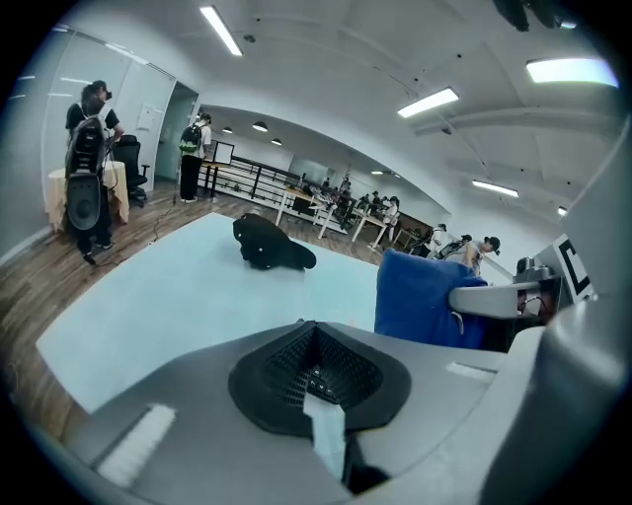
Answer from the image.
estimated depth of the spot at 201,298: 271 mm
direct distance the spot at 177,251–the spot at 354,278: 641 mm
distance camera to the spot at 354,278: 614 mm
